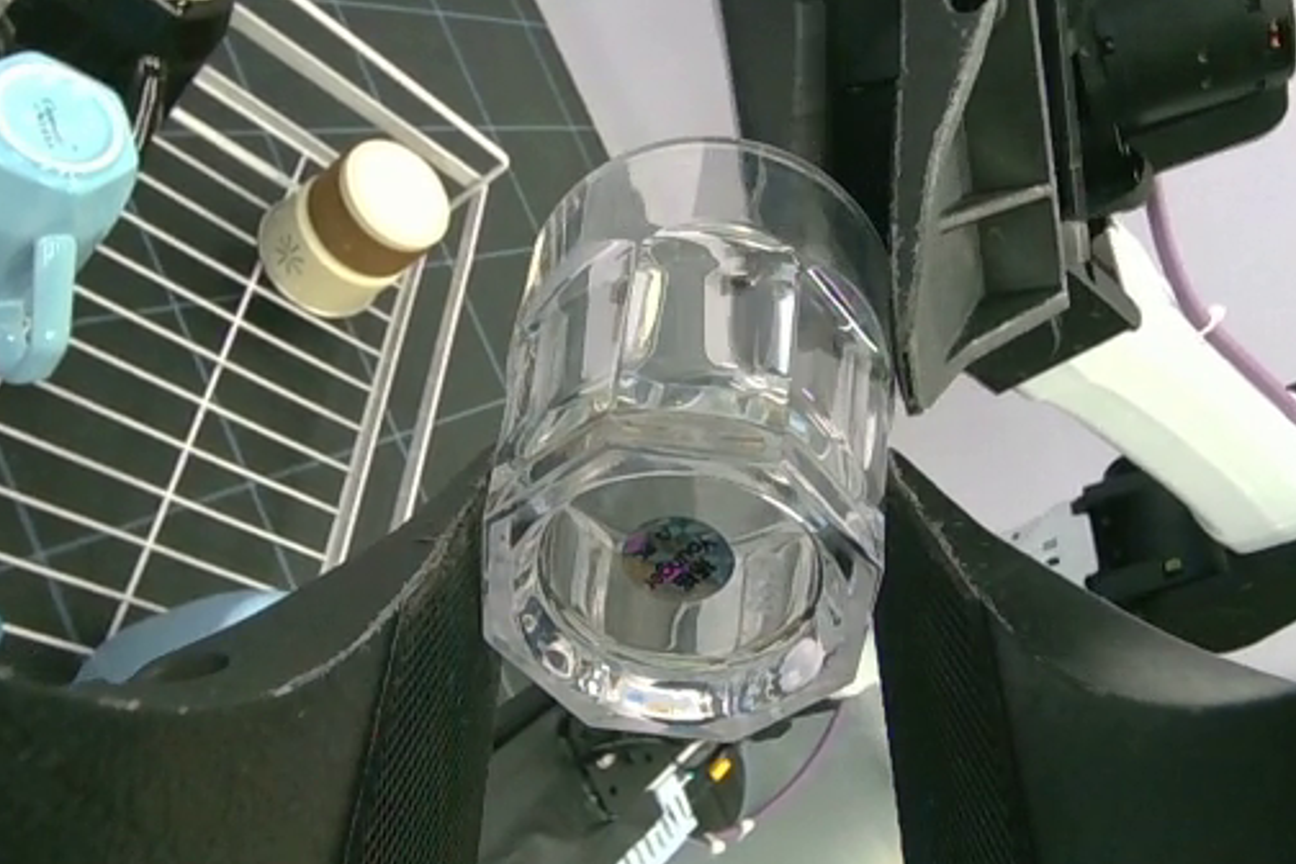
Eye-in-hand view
Which of the two, the pale blue handled mug or the rack seen at <199, 456>, is further from the camera?
Answer: The rack
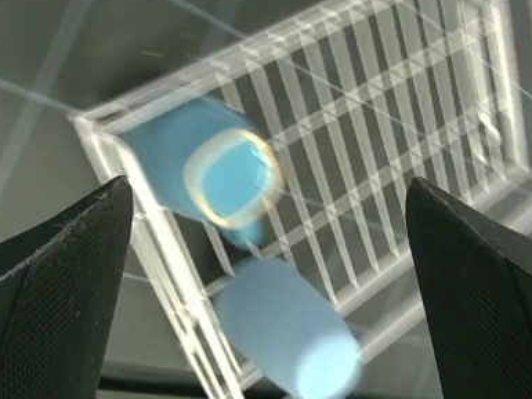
Which of the two, the pale blue cup seen at <274, 316> or the blue mug seen at <213, 171>, is further from the camera?
Answer: The pale blue cup
